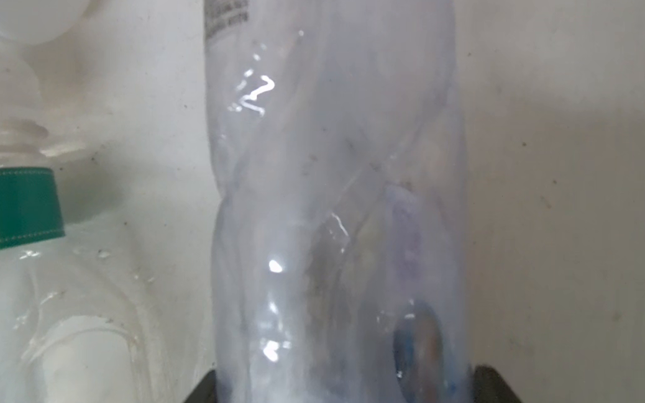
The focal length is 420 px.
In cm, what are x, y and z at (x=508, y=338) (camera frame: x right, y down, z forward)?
(5.2, 3.5, 11.7)

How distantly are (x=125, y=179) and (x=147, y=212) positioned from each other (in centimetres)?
1.2

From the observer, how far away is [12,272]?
0.112m

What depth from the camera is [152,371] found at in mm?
141

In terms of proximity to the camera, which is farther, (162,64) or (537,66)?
(162,64)

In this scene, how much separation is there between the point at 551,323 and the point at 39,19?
159 mm

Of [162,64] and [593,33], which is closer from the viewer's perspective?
[593,33]

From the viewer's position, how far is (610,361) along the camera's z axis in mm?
111

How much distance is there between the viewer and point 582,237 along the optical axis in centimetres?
10.9

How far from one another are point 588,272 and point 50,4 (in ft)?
0.528

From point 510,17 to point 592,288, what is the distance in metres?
0.072

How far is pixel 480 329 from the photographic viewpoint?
0.118 m

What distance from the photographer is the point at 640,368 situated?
11.0cm

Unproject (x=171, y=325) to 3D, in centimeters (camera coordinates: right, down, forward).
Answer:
(-4.6, 3.5, 13.7)

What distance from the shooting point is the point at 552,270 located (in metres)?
0.112

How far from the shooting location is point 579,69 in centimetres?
10.4
